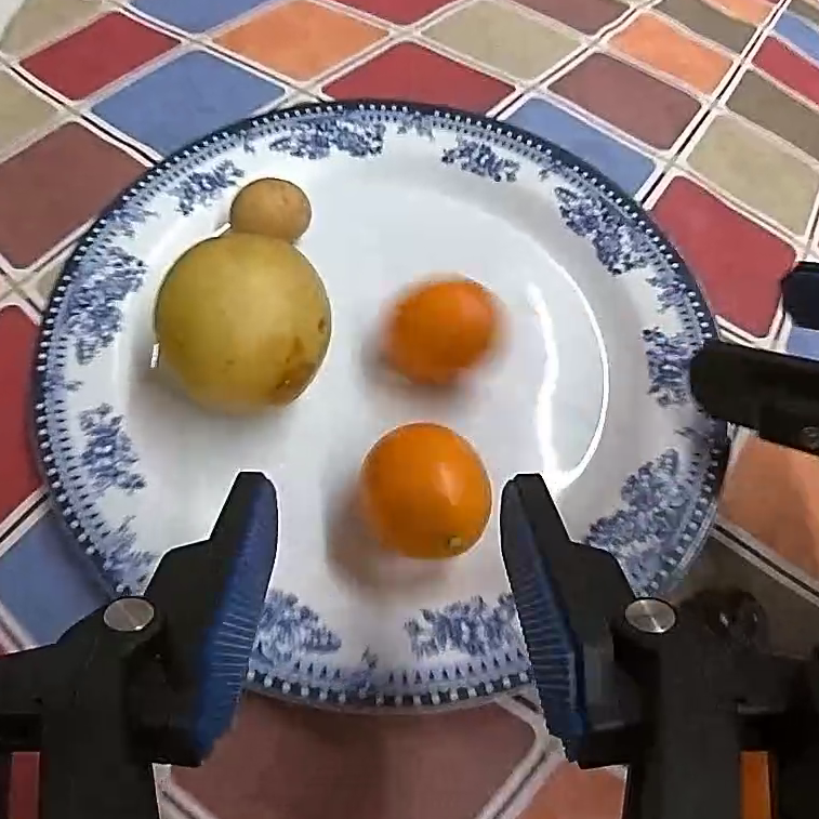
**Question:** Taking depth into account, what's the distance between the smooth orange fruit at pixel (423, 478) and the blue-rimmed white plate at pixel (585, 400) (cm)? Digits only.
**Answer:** 7.2

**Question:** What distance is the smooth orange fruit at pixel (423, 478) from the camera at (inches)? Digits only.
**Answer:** 5.9

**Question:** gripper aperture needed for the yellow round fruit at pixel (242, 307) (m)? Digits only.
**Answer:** 0.045

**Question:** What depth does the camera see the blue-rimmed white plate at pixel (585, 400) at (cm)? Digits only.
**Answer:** 19.9

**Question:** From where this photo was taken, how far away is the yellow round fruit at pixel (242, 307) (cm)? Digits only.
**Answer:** 16.0

